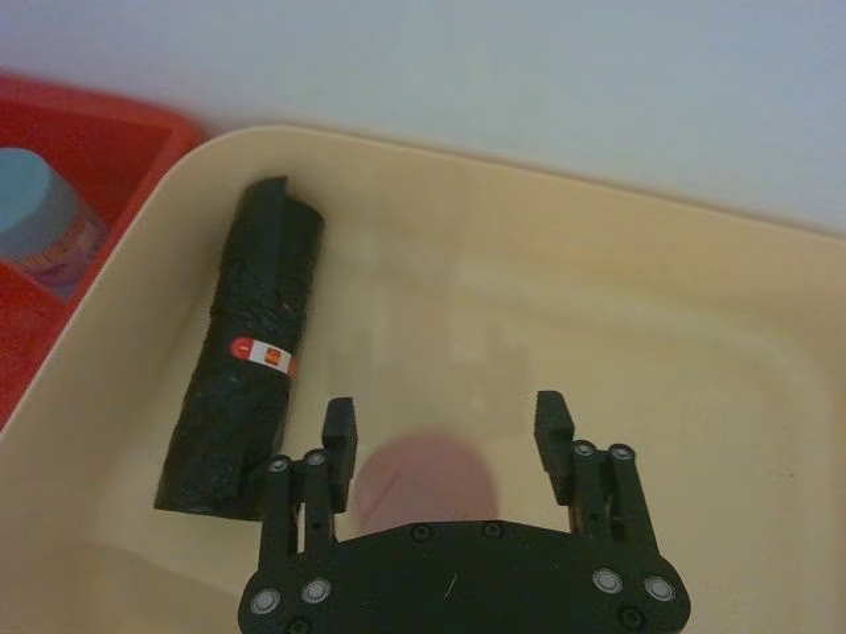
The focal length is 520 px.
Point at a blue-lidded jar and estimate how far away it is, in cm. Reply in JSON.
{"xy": [50, 234], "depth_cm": 23.7}
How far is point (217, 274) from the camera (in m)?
0.29
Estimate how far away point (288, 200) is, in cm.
26.8
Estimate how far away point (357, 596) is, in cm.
9.8
